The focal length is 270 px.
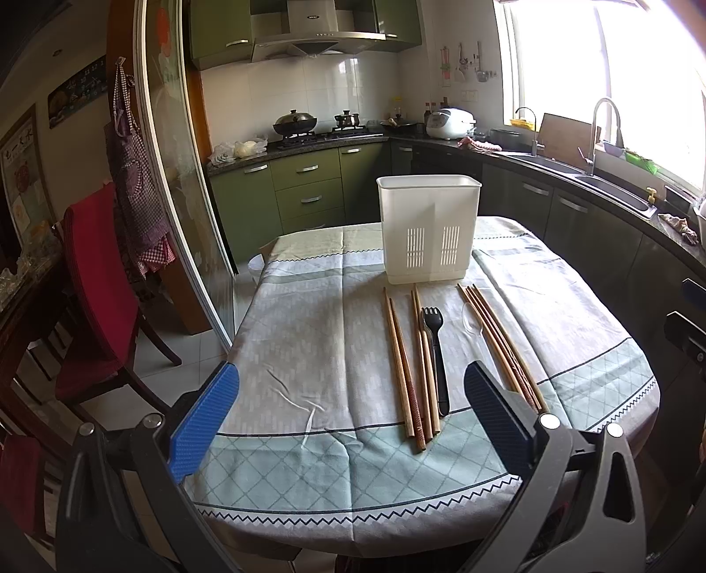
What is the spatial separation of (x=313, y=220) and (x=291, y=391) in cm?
170.6

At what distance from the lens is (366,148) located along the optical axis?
169.4cm

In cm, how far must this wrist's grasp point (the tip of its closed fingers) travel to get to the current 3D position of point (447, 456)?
16.4

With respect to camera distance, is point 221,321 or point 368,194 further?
point 368,194

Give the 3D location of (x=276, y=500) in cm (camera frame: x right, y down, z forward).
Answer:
(-6.6, 18.8, 18.1)

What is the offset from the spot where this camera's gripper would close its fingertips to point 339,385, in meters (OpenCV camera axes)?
(-0.012, 0.071, 0.152)

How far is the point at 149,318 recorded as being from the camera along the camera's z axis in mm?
1546

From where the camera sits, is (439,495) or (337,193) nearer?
(439,495)

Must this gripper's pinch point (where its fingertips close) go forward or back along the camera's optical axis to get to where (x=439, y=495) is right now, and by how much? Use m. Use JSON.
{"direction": "forward", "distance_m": 0.041}

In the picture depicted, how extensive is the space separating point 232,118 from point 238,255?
1106mm

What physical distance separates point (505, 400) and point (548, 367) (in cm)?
26.6

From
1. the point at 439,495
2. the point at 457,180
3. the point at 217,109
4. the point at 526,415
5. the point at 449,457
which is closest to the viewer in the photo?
the point at 526,415

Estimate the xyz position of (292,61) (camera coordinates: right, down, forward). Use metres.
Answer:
(-0.463, -1.818, 1.564)

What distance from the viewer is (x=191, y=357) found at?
124.9cm

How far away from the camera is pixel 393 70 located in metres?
1.853

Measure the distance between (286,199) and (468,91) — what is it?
1531 millimetres

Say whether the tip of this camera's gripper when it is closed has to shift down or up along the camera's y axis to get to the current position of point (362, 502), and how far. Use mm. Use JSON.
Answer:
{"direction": "down", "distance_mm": 145}

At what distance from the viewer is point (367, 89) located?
1897mm

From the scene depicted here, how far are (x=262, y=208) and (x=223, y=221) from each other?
27.8 cm

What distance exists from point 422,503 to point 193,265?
949 mm

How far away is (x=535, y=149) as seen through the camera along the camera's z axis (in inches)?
42.61

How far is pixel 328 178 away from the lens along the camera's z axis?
1.732m

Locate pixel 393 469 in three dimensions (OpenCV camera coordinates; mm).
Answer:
(38, 159, 200)

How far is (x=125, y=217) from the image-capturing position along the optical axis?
81.5 cm

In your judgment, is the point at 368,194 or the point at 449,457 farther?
the point at 368,194

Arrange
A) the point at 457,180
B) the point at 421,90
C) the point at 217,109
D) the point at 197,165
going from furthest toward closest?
1. the point at 421,90
2. the point at 217,109
3. the point at 197,165
4. the point at 457,180

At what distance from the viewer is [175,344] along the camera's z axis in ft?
4.368
